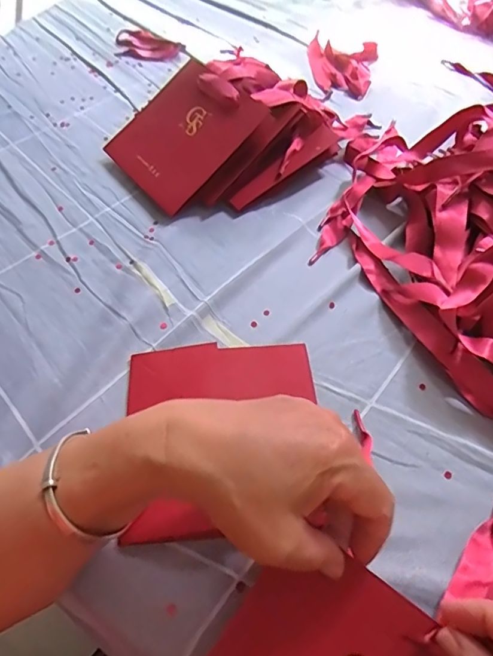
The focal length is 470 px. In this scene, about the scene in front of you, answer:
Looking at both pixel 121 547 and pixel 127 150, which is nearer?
pixel 121 547

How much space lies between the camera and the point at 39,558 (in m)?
0.239

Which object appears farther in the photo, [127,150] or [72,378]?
[127,150]

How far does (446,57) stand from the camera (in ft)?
2.480

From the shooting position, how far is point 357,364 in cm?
37.7

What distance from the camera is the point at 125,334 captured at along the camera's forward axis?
379mm

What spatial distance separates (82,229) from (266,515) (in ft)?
1.176

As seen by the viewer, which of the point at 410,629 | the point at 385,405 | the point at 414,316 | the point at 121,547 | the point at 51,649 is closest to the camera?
the point at 410,629

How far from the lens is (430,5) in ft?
2.825

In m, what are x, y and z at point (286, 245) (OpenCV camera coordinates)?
(0.039, -0.080, 0.452)

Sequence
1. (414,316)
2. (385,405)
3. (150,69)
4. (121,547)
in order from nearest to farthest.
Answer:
(121,547) < (385,405) < (414,316) < (150,69)

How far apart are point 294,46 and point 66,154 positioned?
0.443 meters

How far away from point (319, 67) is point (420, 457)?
612mm

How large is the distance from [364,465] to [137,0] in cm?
102.1

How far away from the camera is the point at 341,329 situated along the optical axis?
39.7 cm

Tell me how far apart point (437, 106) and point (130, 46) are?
47.3cm

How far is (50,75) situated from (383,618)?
76.4 centimetres

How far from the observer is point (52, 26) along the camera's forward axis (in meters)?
0.801

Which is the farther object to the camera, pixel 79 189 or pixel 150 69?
pixel 150 69

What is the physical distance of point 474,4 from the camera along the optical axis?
80.3cm

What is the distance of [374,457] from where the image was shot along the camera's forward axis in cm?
32.8

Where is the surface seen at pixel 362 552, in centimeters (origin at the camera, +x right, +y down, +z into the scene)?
(6.1, 11.9, 24.6)

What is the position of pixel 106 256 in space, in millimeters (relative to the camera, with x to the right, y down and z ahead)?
(-134, -68, 444)
